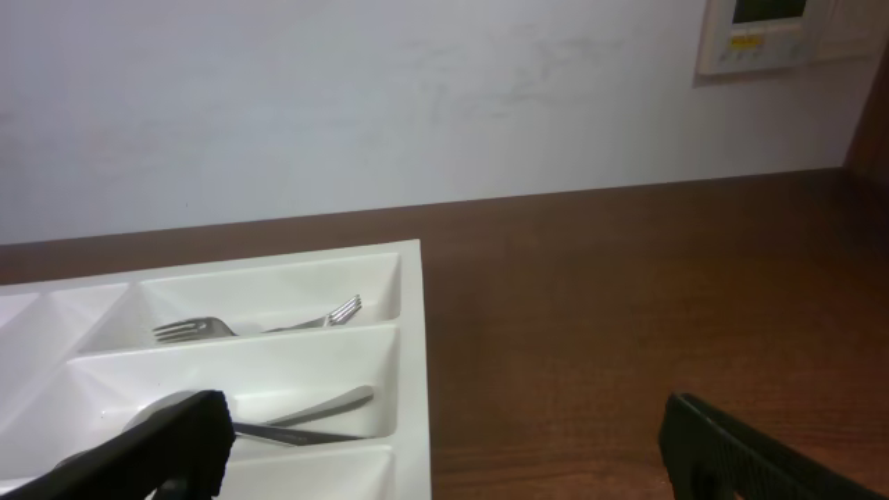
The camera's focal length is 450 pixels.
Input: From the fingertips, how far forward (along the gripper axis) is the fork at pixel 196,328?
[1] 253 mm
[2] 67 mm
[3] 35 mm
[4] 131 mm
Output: 1
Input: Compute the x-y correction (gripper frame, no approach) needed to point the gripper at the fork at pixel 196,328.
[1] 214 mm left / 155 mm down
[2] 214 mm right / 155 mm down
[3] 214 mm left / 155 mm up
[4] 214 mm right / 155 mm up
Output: 1
